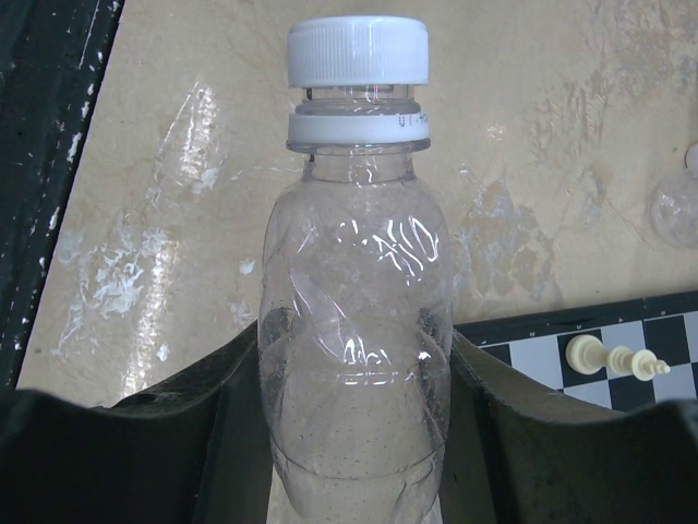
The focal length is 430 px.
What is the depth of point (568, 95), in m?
0.324
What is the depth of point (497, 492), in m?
0.064
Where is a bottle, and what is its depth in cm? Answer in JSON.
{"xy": [357, 324], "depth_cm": 8.5}
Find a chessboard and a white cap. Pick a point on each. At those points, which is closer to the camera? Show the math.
Chessboard: pixel (660, 324), depth ≈ 30.3 cm
White cap: pixel (340, 49), depth ≈ 7.8 cm
Comparison: 7.8 < 30.3
Answer: white cap
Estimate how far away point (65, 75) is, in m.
0.247
